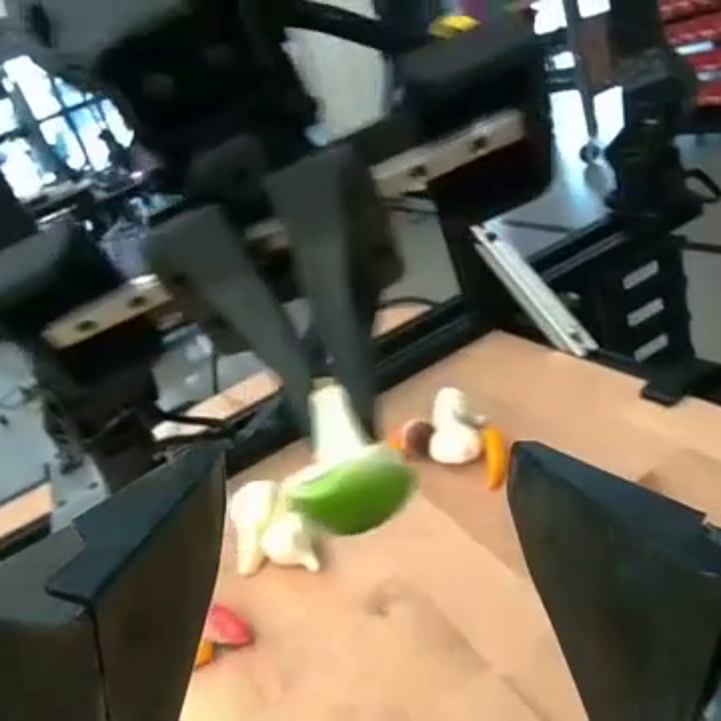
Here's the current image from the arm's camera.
the whitish bulb at (255, 499) position wrt fingertips (centimetres; count right and up and forward as positive) ... -5.3, -18.3, 29.1
